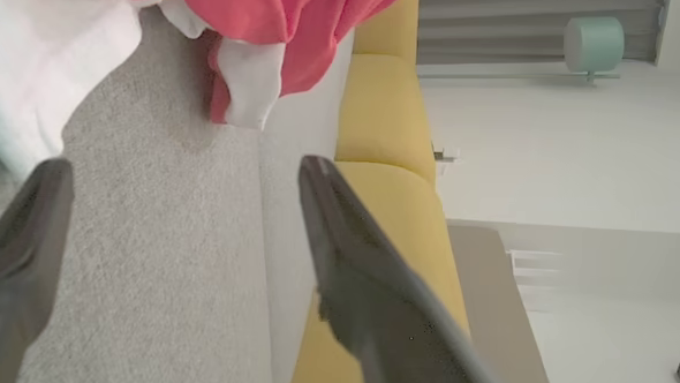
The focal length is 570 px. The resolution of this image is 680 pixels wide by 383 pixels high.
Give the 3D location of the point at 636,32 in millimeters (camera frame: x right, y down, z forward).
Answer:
(1741, -966, 3830)

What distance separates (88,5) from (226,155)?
0.173 m

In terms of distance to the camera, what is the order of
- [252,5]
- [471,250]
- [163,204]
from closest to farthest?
[252,5] → [163,204] → [471,250]

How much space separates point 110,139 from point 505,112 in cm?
314.8

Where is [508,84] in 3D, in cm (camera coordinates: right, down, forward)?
(95.0, -62.9, 358.2)

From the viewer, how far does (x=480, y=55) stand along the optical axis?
392.7 cm

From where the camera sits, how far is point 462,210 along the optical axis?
2.260 meters

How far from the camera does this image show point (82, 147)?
156 millimetres

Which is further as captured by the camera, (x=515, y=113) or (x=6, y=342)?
(x=515, y=113)

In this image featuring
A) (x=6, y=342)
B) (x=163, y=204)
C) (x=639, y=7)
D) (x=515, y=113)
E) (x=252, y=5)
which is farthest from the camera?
(x=639, y=7)

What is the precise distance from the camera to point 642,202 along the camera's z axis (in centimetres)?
236.2

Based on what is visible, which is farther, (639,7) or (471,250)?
(639,7)

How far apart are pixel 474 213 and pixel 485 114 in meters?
1.049

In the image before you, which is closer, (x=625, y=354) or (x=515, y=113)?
(x=625, y=354)

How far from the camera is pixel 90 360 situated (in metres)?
0.172

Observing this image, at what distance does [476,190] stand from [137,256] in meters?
2.271

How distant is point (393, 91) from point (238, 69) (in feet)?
7.427

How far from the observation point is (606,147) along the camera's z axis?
2.787 metres

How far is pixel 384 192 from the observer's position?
171.3 centimetres

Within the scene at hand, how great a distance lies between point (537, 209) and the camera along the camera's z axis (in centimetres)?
228.1

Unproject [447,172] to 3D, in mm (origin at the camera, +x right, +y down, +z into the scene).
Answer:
(428, -85, 2537)

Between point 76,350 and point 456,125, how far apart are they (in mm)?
2944

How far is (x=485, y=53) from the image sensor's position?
3920 mm
